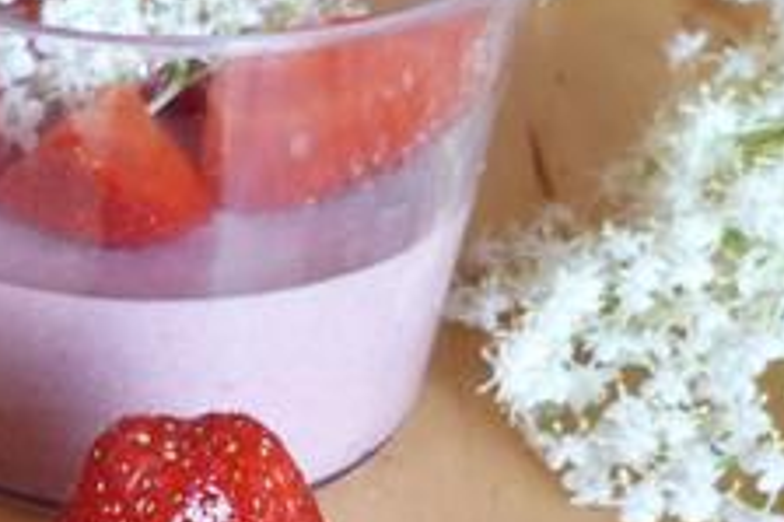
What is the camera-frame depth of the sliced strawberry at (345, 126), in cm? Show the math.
Edges: (202, 136), (473, 86)
Actual size across the view ≈ 2.5 cm
Size in pixels = √((473 − 202)² + (136 − 86)²) = 276 px
Focal length ≈ 3090 px
Depth = focal length × actual size / size in pixels = 3090 × 2.5 / 276 = 28.0 cm
